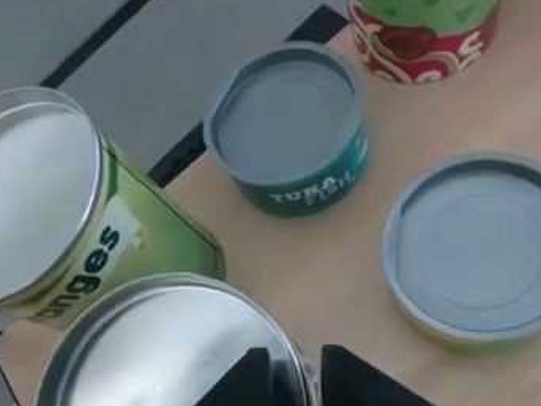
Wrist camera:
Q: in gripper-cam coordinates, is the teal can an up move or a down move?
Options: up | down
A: up
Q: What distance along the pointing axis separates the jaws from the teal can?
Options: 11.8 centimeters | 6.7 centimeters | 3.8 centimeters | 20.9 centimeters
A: 11.8 centimeters
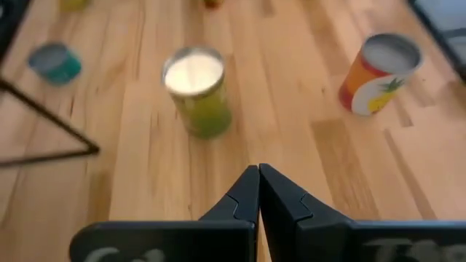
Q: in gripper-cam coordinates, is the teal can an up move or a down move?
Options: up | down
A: up
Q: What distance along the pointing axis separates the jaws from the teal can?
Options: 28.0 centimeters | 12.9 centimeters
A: 28.0 centimeters
